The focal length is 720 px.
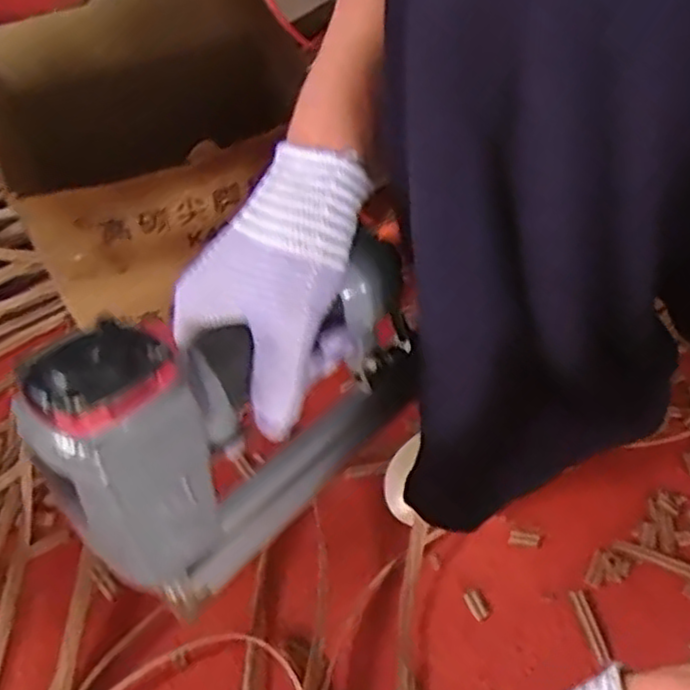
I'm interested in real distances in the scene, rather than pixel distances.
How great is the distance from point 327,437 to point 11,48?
1.662ft

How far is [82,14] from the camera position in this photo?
2.305ft

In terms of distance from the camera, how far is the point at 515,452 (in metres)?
0.45

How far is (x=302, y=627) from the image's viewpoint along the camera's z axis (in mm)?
570

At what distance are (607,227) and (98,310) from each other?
1.634 feet

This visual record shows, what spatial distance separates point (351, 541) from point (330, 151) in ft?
1.22

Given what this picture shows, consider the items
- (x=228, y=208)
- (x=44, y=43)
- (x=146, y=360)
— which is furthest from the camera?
(x=44, y=43)

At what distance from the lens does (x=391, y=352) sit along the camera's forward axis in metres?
0.46

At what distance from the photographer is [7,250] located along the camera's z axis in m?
0.81

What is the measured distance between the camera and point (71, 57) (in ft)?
2.43

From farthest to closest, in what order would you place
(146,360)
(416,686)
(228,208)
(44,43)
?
(44,43) > (228,208) > (416,686) > (146,360)

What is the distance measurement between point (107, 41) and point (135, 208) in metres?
0.30

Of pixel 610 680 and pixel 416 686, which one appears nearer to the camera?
pixel 610 680

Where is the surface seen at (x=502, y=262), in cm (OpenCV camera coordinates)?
(7.0, -3.7, 31.5)

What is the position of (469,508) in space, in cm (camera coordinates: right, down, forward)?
(7.8, 10.0, 44.9)

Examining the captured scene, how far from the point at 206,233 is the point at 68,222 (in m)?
0.11

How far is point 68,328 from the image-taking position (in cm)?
80.2

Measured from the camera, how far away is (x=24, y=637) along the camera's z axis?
23.94 inches

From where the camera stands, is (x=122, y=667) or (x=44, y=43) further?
(x=44, y=43)

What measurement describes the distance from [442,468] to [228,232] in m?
0.18

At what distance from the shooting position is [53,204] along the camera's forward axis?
0.55 meters

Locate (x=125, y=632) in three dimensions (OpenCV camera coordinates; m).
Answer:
(-0.163, 0.214, 0.566)
